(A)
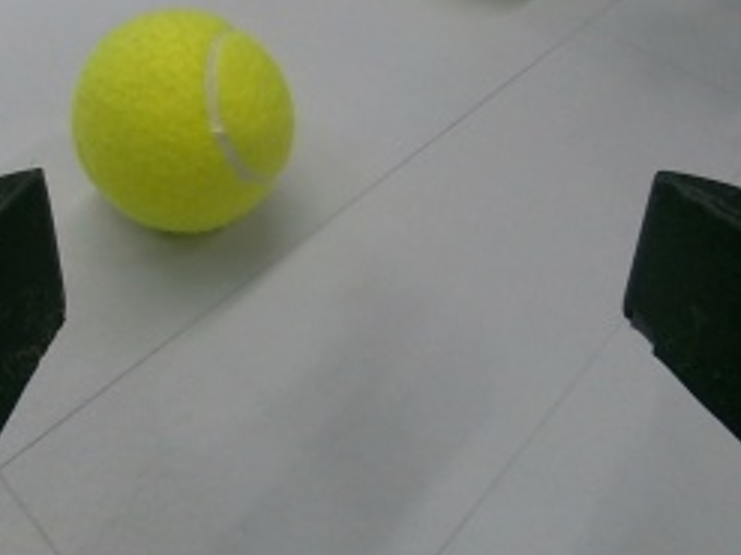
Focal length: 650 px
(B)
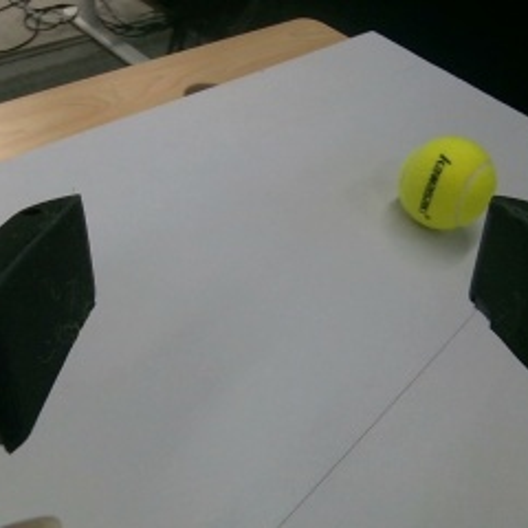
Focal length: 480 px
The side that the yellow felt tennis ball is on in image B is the right.
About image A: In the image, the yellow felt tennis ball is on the left.
